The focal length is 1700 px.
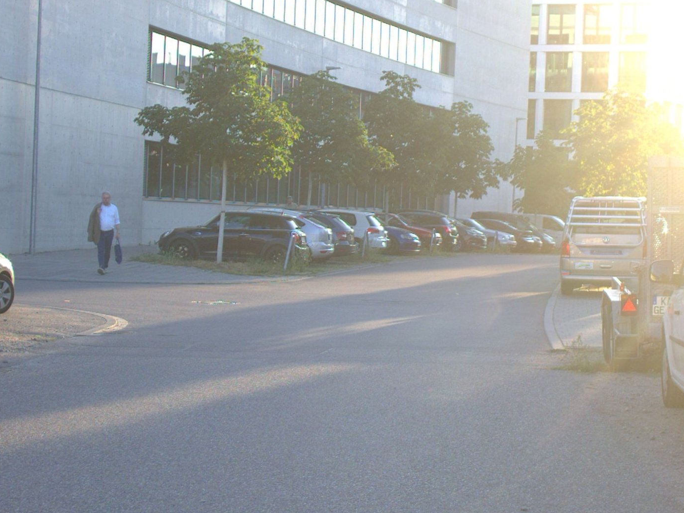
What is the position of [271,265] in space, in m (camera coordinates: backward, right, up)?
(-41.32, -1.73, -0.23)

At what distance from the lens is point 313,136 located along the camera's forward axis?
136 feet

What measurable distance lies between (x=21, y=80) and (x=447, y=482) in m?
32.6

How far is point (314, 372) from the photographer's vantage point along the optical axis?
17616mm

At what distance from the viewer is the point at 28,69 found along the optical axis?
137ft

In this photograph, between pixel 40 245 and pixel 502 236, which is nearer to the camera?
pixel 40 245

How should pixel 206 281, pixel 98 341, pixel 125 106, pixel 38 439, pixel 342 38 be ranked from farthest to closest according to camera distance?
pixel 342 38 > pixel 125 106 > pixel 206 281 > pixel 98 341 > pixel 38 439

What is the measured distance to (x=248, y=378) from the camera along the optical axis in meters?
16.8

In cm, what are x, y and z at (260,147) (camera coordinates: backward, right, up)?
(-4152, -200, 266)

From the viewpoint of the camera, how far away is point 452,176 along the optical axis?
71.1m

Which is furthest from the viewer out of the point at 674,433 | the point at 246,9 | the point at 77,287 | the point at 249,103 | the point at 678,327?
the point at 246,9

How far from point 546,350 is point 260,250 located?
22.6 m

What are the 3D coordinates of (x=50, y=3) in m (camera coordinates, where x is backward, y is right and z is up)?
(-42.77, -7.35, 6.34)

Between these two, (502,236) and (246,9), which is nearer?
(246,9)

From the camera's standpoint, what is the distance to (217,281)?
3678cm

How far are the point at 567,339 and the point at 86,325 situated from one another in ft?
22.1

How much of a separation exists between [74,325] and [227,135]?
1746 cm

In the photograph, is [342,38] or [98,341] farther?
[342,38]

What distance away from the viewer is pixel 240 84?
4093cm

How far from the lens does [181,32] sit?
5372cm

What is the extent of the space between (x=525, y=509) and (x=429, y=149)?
51520 mm

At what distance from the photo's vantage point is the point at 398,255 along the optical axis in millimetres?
51416

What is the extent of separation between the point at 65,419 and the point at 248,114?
27666 mm
